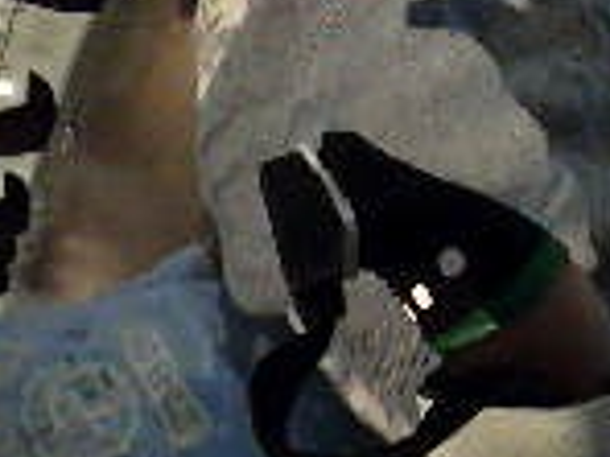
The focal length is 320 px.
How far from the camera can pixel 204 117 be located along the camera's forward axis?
0.882 feet

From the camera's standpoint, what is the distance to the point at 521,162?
0.482 ft

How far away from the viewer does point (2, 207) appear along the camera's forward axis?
2539mm

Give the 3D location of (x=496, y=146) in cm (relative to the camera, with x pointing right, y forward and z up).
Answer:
(10.2, 15.3, 3.9)

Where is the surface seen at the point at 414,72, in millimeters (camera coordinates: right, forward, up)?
(67, 171, 89)

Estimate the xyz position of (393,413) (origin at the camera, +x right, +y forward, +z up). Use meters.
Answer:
(0.057, 0.184, -0.114)

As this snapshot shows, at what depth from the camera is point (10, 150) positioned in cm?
201.7

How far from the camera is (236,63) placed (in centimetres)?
22.9

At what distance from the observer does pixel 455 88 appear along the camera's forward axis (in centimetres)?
16.2

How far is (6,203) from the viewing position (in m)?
2.589

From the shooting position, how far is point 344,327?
20.1 centimetres

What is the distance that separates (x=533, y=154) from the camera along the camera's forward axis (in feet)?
0.470

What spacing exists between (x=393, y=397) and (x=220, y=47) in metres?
0.319

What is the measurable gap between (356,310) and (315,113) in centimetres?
12.8
